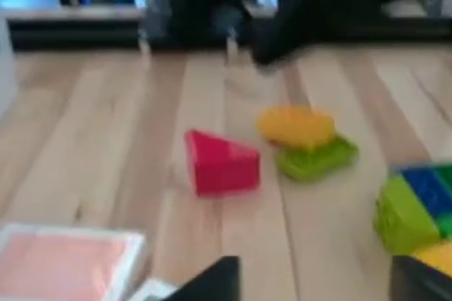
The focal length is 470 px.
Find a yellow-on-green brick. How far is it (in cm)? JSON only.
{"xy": [306, 141], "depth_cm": 37.5}
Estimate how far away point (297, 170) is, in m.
0.365
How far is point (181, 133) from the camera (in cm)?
42.8
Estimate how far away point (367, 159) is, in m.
0.400
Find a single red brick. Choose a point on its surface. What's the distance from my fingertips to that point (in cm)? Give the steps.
Where the fingertips would meet: pixel (323, 277), depth: about 11.0 cm
Single red brick: pixel (222, 162), depth: about 33.9 cm
Ahead = object depth - fingertip depth = 33.9 - 11.0 = 22.9 cm
Right of the fingertips: about -5.1 cm
Down from the fingertips: about -4.3 cm
Straight-line distance = sqrt(ahead^2 + right^2 + down^2) = sqrt(22.9^2 + (-5.1)^2 + (-4.3)^2) = 23.9 cm
